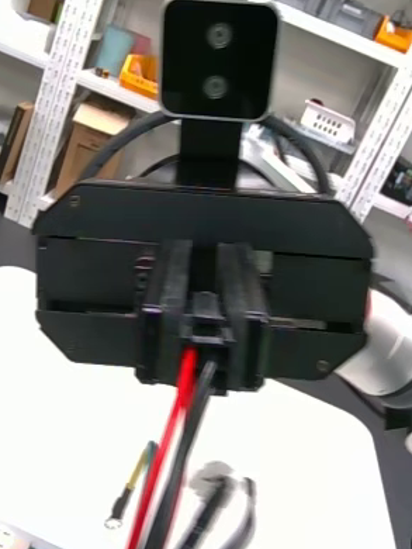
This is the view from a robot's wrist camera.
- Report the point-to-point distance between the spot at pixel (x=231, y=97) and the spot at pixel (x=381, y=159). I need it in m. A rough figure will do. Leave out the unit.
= 2.40
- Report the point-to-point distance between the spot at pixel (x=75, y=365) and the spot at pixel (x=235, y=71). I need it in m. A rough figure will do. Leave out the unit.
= 0.71
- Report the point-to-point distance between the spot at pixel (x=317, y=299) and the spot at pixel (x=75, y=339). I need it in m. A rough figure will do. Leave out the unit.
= 0.09
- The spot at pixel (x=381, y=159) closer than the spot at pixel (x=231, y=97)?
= no
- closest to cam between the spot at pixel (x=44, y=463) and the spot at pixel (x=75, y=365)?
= spot at pixel (x=44, y=463)
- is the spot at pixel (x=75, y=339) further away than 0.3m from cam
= no
